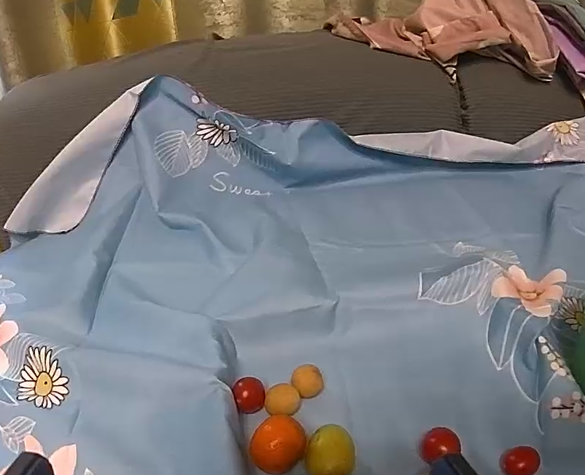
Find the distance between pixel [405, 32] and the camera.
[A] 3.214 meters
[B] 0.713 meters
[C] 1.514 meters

[B]

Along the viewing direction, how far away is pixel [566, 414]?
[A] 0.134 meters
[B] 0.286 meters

[B]

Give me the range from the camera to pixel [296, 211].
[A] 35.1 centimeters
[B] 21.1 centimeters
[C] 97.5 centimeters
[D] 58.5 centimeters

[D]

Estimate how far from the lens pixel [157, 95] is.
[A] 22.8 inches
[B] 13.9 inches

[A]

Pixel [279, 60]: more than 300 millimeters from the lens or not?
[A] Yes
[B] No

[A]

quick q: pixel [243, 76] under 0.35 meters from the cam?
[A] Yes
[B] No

[B]

